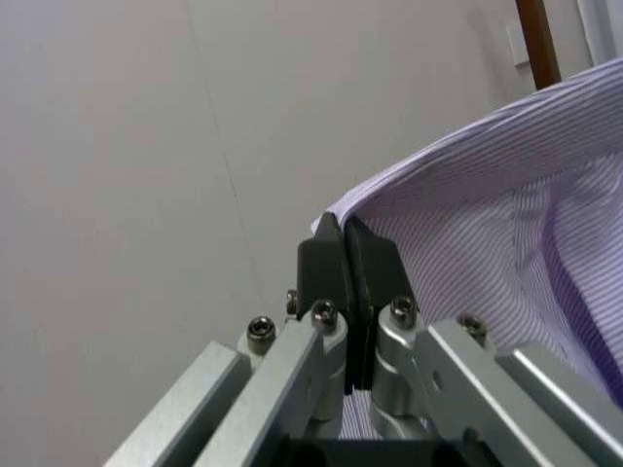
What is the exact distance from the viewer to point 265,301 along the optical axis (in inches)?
25.53

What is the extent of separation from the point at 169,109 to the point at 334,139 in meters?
0.348

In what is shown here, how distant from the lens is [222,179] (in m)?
0.649

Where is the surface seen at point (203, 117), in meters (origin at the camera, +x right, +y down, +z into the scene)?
(-0.209, -0.177, 0.632)

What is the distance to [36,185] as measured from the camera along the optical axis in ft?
1.848

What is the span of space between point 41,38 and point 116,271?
0.348 meters

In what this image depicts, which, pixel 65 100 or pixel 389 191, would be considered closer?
pixel 389 191

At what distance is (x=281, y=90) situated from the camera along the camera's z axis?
0.695 meters

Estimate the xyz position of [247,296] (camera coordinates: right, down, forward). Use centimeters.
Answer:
(-12.3, 9.3, 64.0)

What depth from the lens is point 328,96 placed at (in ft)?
2.394

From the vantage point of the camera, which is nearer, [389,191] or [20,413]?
[389,191]

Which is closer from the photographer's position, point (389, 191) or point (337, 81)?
point (389, 191)

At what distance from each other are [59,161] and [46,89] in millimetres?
101

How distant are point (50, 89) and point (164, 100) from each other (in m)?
0.195

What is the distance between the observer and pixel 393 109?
2.525ft

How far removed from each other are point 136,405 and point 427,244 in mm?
606

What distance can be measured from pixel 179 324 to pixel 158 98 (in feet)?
1.069

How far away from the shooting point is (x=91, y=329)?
0.564 m

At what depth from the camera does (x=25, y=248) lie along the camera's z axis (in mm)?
558

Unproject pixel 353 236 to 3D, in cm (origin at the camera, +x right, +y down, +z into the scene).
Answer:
(1.9, 0.1, 13.1)

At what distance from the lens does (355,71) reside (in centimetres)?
75.2
